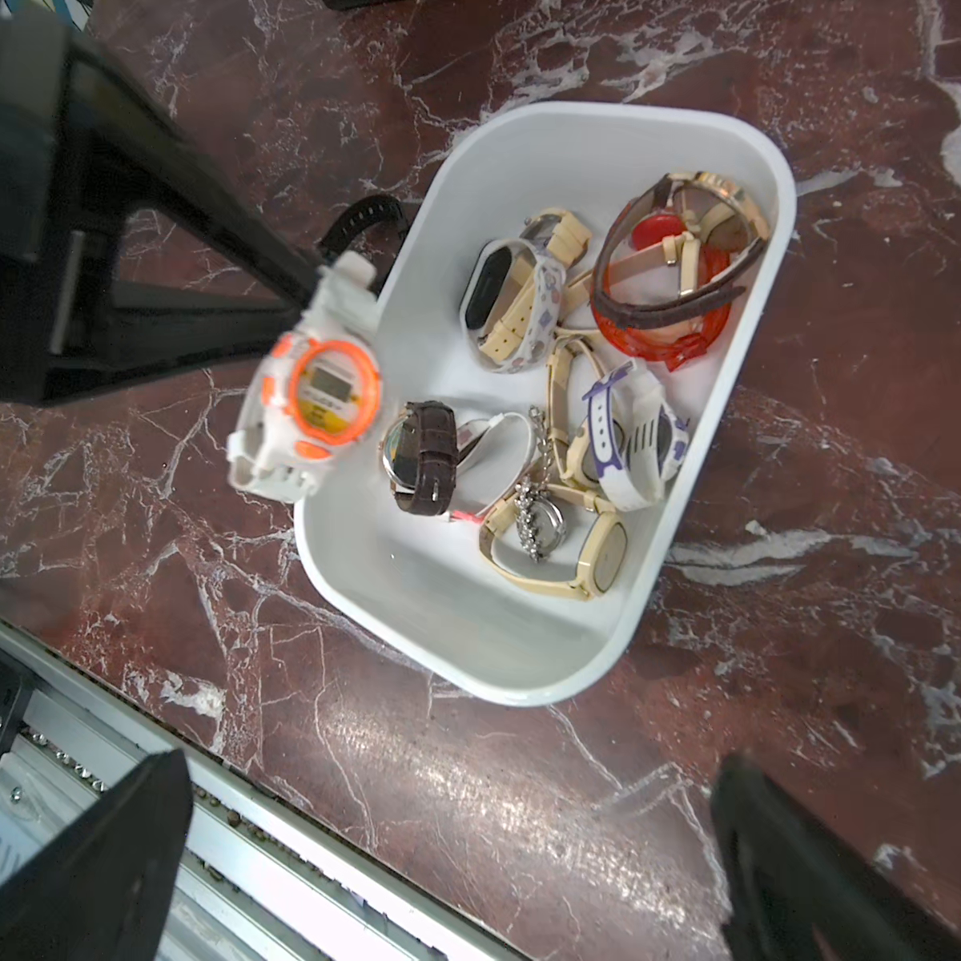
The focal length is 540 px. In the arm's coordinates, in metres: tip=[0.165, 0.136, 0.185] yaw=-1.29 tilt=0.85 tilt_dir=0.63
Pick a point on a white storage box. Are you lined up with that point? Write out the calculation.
White storage box: pixel (397, 568)
Spot straight below the gripper: (581, 711)
Gap right in the image ≈ -0.094 m
Gap up in the image ≈ 0.065 m
Image right, in the arm's axes = (cos(yaw), sin(yaw)) = (cos(-1.29), sin(-1.29)) = (0.277, -0.961)
Image up, in the arm's axes = (-sin(yaw), cos(yaw)) = (0.961, 0.277)
Move = gap right × image right + gap up × image up = -0.094 × (0.277, -0.961) + 0.065 × (0.961, 0.277) = (0.036, 0.108) m
New position = tip + move = (0.165, 0.136) + (0.036, 0.108) = (0.201, 0.244) m
Distance to move = √(0.036² + 0.108²) = 0.114 m
Lined up (within 0.02 m)? 0.114 ≥ 0.02, so no
